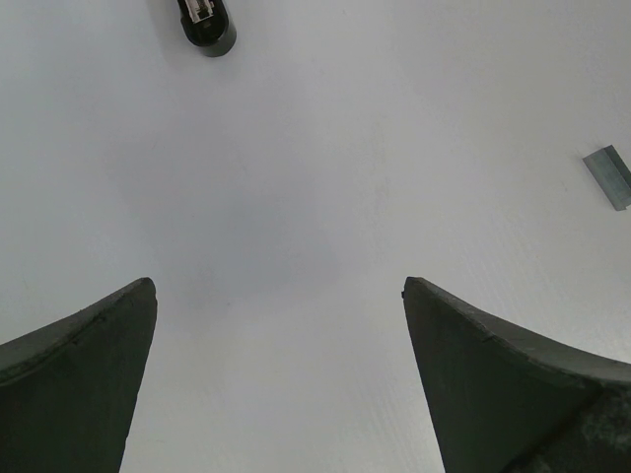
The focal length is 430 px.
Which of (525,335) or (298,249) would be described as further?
(298,249)

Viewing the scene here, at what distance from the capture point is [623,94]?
0.248m

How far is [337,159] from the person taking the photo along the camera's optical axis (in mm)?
258

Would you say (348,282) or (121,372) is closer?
(121,372)

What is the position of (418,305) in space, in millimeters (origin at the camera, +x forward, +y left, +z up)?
(138, -32, -22)

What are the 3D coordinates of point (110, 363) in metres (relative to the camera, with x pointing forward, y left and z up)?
(0.106, 0.053, -0.033)

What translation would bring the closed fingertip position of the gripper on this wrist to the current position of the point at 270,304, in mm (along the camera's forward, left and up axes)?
(106, 14, -23)

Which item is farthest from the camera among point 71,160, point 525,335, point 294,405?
point 71,160

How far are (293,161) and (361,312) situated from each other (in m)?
0.099

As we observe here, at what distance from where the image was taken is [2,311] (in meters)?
0.268

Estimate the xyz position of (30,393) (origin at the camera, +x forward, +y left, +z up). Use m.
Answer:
(0.072, 0.051, -0.028)

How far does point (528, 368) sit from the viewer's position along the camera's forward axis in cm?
7.8

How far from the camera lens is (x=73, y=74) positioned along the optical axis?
0.905 ft

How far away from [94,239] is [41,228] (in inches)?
1.55

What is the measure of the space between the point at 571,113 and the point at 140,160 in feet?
0.849

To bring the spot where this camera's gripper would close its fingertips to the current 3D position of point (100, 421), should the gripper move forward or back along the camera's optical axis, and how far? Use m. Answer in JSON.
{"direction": "back", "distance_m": 0.049}

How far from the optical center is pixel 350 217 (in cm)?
25.5

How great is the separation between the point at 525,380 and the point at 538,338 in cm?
1.9

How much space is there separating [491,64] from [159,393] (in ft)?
0.921

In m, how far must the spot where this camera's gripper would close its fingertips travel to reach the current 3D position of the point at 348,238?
0.111

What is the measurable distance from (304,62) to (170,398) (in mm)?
224

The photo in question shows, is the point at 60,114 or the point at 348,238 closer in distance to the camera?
the point at 348,238

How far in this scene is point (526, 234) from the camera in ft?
0.809

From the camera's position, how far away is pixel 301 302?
25.3 cm

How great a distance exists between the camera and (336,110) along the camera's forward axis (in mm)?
260

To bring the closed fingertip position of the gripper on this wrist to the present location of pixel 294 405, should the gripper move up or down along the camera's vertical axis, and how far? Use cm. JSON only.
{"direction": "down", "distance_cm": 8.1}

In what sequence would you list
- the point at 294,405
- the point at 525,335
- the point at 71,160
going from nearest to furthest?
1. the point at 525,335
2. the point at 294,405
3. the point at 71,160
